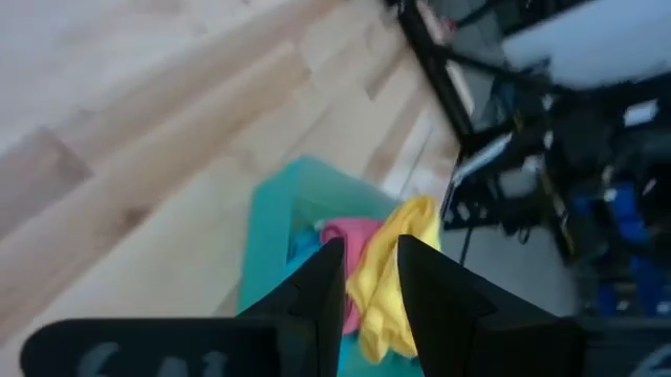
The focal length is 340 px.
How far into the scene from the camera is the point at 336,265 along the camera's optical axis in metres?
0.082

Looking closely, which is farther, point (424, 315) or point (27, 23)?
point (27, 23)

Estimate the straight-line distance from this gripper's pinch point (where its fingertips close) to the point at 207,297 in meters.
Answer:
0.203

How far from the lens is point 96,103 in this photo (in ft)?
0.769

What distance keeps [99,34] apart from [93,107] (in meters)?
0.058

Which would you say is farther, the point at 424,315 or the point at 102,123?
the point at 102,123

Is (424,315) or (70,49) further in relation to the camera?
(70,49)

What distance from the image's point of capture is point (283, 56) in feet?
1.252

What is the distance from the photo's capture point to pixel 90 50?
23.8 centimetres

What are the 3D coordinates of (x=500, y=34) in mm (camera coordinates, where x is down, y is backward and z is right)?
(-1937, -4110, 1980)

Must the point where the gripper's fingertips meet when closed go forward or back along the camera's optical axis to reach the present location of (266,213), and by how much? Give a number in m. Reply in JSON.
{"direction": "forward", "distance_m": 0.183}

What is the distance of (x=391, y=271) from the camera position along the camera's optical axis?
0.311 meters

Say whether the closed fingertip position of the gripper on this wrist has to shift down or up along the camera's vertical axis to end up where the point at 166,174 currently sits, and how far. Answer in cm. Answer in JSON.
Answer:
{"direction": "up", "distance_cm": 3.3}

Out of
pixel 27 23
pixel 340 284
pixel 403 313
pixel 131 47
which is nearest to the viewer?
pixel 340 284

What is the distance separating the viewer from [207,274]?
0.269 meters

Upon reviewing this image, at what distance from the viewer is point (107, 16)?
9.87 inches

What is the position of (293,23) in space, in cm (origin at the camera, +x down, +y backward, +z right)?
(-20.2, -40.5, -5.4)

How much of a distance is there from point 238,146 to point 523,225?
750 millimetres

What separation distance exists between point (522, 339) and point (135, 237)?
255 mm

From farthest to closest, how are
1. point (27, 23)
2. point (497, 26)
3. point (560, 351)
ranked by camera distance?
point (497, 26) > point (27, 23) > point (560, 351)

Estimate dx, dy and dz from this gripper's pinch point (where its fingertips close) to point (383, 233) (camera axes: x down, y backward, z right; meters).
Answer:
(0.021, -0.224, 0.034)

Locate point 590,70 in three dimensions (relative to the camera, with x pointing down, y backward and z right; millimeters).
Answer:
(-1395, -3842, 2888)

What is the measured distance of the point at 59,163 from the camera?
213 millimetres

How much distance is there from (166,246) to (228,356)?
24.5cm

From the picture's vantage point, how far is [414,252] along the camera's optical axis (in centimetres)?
9.0

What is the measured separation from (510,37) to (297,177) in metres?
4.717

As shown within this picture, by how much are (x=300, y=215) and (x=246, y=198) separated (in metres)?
0.064
